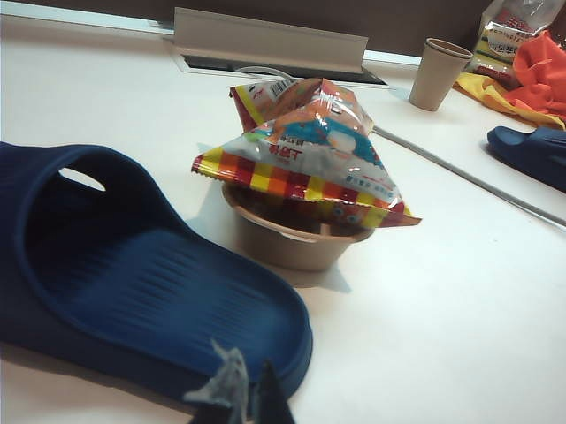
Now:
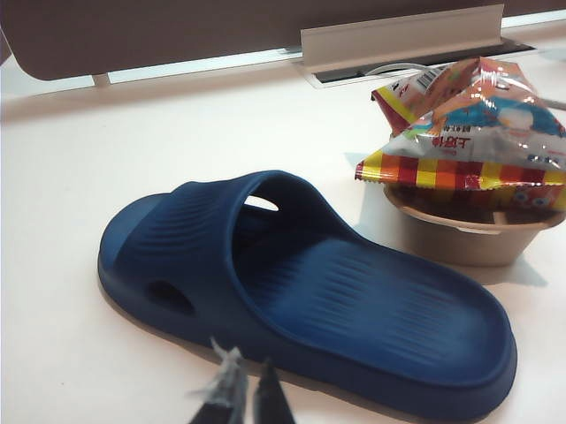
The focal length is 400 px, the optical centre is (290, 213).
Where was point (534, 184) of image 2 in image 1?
[348, 202]
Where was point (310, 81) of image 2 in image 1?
[178, 62]
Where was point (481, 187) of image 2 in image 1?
[305, 198]
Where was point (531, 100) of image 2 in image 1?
[355, 127]
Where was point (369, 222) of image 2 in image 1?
[208, 217]
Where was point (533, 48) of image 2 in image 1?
[385, 83]
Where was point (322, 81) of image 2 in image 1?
[190, 66]
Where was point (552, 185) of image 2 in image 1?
[361, 206]
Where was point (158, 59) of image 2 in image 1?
out of view
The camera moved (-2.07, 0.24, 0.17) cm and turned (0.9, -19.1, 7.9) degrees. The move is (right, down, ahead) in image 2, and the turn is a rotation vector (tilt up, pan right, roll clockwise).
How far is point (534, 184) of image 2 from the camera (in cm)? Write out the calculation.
In image 1: (348, 202)
Lens distortion: small
Corrected for the turn = (348, 202) rotated by (-0.9, 19.1, -7.9) degrees = (494, 189)
Disparity in x = 494 - 534 = -40 px
Pixels from centre = 494 - 290 = 204 px
Depth = (focal length * move right - pixels from centre * move ahead) / disparity = (400 * (-2.07) - 204 * 0.17) / (-40) = (-828 - 34.68) / (-40) = -862.68 / (-40) = 21.6 cm
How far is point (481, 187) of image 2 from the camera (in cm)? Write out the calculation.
In image 1: (305, 198)
Lens distortion: small
Corrected for the turn = (305, 198) rotated by (-0.9, 19.1, -7.9) degrees = (443, 192)
Disparity in x = 443 - 481 = -38 px
Pixels from centre = 443 - 290 = 153 px
Depth = (focal length * move right - pixels from centre * move ahead) / disparity = (400 * (-2.07) - 153 * 0.17) / (-38) = (-828 - 26.01) / (-38) = -854.01 / (-38) = 22.5 cm
